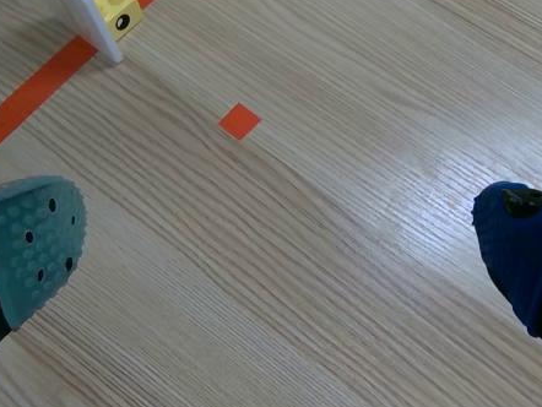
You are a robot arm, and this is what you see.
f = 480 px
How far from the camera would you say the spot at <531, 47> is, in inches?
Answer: 12.4 inches.
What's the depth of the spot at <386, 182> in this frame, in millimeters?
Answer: 292 millimeters.
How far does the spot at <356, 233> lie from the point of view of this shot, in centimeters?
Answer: 28.4 centimeters.
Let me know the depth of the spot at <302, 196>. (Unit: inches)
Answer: 11.5 inches.
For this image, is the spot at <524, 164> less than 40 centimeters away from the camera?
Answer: Yes.
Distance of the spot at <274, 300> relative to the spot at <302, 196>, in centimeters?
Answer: 6.4 centimeters.
